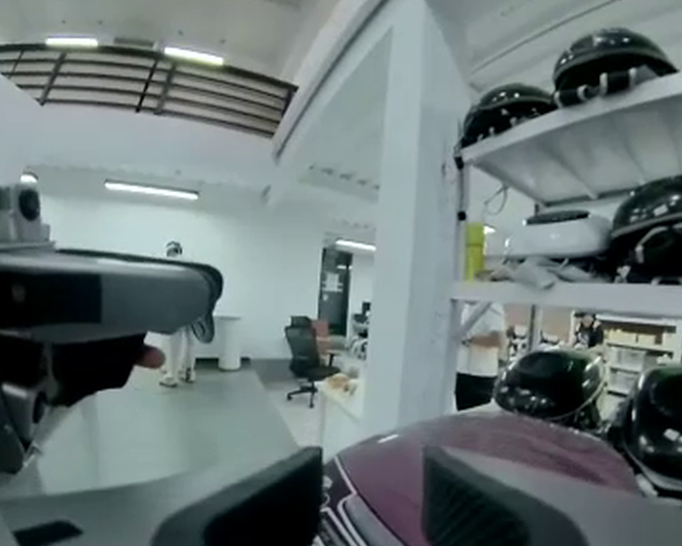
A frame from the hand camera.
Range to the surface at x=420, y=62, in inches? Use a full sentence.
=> The range from the camera to the surface at x=420, y=62 is 35.2 inches.
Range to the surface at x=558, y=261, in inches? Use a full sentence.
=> The range from the camera to the surface at x=558, y=261 is 21.4 inches.
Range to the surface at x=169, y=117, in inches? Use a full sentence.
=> The range from the camera to the surface at x=169, y=117 is 112.8 inches.
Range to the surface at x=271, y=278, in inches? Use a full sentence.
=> The range from the camera to the surface at x=271, y=278 is 171.8 inches.
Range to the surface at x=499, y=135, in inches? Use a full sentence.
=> The range from the camera to the surface at x=499, y=135 is 27.1 inches.
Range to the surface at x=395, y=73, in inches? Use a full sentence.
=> The range from the camera to the surface at x=395, y=73 is 40.8 inches.
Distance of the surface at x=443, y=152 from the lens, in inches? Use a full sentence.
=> The range from the camera to the surface at x=443, y=152 is 35.3 inches.
